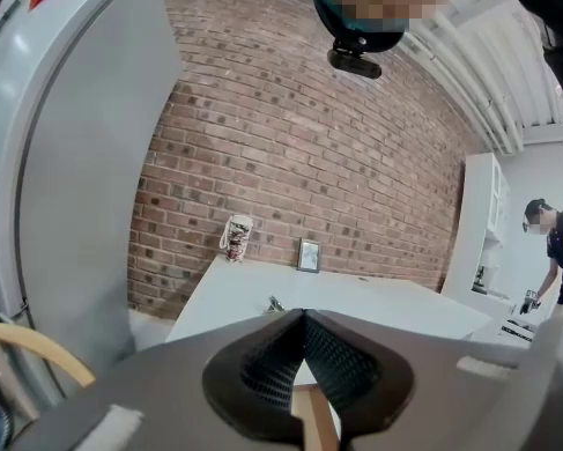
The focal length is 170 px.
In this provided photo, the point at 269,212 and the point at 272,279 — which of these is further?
the point at 269,212

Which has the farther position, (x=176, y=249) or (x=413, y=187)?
(x=413, y=187)

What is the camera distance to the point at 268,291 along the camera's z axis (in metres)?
0.493

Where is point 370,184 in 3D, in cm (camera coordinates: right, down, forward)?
(47.3, -22.3, 85.4)

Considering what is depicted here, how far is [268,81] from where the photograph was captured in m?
0.685

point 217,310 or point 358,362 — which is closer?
point 358,362

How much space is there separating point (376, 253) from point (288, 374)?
992 mm

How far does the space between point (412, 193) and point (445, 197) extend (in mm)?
452

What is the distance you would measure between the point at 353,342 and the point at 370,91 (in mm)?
1202

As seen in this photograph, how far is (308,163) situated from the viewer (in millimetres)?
772

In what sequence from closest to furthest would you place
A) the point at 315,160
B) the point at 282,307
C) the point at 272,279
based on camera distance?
the point at 282,307, the point at 272,279, the point at 315,160

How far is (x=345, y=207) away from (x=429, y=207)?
0.733 m

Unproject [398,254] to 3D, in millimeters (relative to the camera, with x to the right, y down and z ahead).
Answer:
(733, 188, 956)

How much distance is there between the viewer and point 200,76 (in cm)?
62.2

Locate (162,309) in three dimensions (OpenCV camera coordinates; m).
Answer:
(-0.563, 0.385, 0.701)

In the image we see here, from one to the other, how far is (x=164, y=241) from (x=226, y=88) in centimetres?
71.0

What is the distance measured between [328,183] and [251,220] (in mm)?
407

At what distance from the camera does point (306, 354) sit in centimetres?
9.7

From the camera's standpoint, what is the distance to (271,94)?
0.697 metres

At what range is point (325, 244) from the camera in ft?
2.742

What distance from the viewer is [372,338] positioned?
0.064 m

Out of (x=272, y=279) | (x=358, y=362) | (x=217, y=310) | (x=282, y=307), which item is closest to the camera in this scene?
(x=358, y=362)

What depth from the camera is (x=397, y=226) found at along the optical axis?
927 mm
